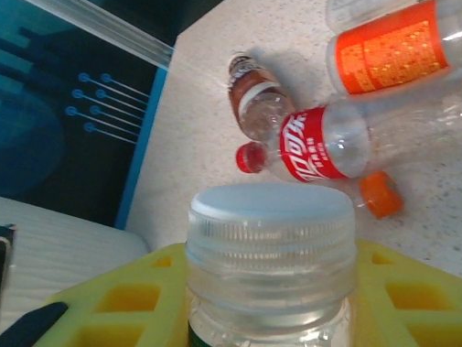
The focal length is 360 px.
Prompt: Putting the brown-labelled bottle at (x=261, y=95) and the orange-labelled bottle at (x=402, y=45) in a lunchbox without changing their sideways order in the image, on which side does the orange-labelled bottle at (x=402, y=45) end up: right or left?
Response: right

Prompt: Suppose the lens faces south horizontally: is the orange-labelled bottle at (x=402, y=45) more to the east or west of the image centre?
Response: west

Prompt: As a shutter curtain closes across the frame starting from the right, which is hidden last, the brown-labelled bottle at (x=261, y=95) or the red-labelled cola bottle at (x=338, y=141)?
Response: the brown-labelled bottle

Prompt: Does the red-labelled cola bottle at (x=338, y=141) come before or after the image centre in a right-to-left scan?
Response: before

